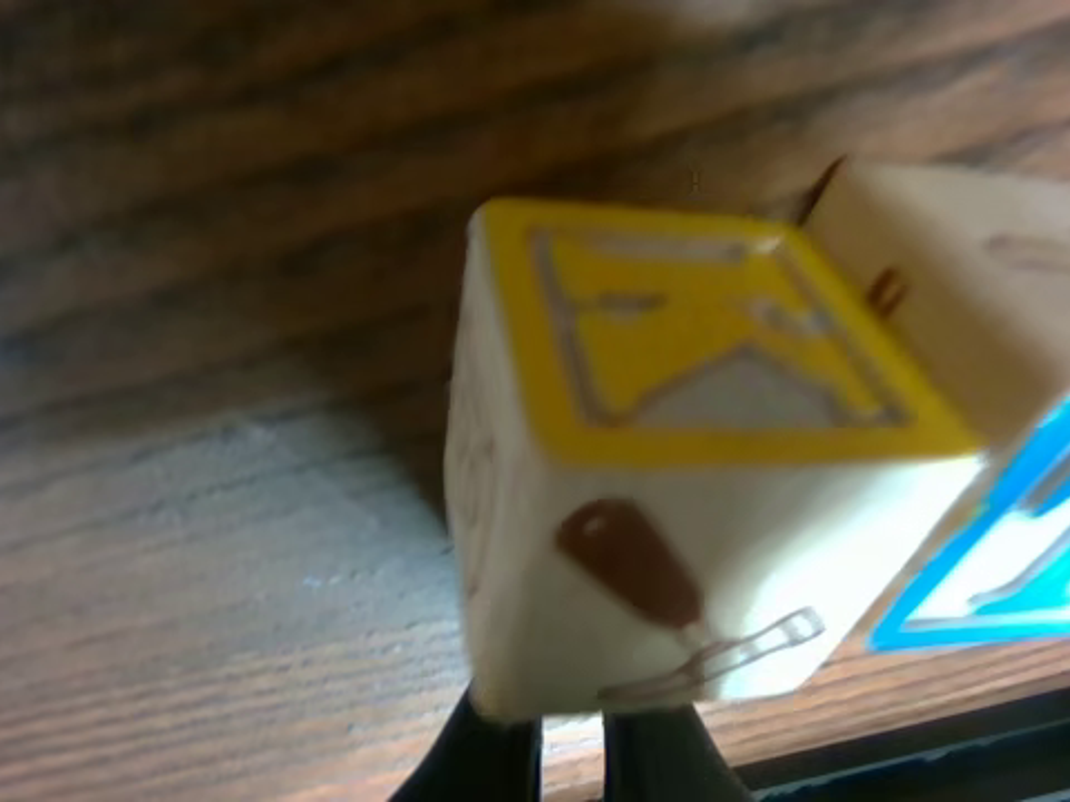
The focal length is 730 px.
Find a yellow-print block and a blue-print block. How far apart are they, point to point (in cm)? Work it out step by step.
Yellow-print block: pixel (674, 446), depth: about 4.2 cm
Blue-print block: pixel (1064, 524), depth: about 5.2 cm
Offset in the image plane: about 3.1 cm
Depth offset = 5.2 - 4.2 = 1.0 cm
Total distance = sqrt(offset in the image plane^2 + depth offset^2) = sqrt(3.1^2 + 1.0^2) = 3.3 cm
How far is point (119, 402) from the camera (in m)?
0.065
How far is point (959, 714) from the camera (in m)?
0.165
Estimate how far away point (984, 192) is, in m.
0.062
